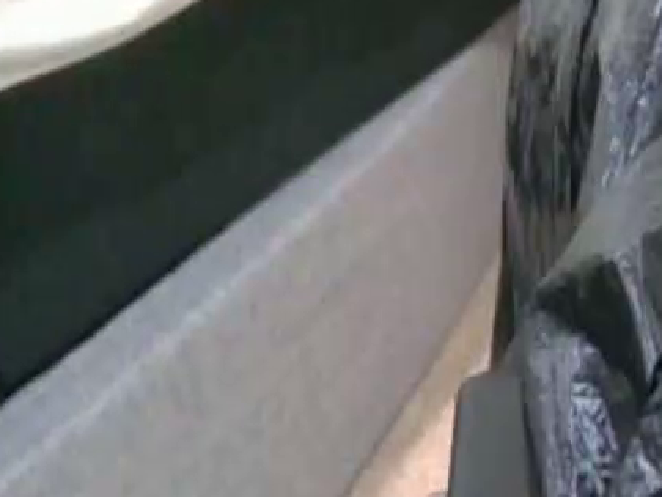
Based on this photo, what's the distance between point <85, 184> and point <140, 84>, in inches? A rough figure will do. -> 2in
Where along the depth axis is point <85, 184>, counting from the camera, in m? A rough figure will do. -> 0.45m
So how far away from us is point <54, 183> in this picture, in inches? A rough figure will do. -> 17in
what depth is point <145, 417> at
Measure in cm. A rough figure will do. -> 45cm
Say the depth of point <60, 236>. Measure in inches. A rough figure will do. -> 18in
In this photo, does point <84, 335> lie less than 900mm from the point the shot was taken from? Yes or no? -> Yes
